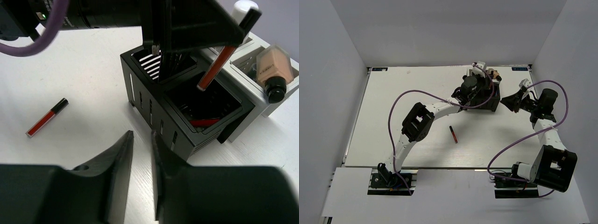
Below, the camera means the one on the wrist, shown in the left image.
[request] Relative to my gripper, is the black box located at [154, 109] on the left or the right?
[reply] Right
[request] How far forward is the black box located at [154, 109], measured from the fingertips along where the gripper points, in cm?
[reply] 10.0cm
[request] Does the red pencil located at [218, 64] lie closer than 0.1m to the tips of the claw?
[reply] No
